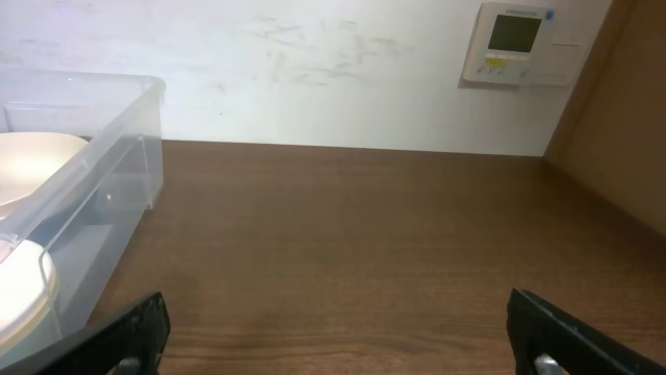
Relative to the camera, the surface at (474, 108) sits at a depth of 0.615 m.
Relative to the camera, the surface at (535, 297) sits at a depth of 0.086 m.
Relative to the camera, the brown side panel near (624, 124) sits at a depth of 0.536 m.
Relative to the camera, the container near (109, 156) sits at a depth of 0.268 m.
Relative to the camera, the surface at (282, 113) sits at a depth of 0.589 m.
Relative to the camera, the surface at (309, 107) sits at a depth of 0.589 m.
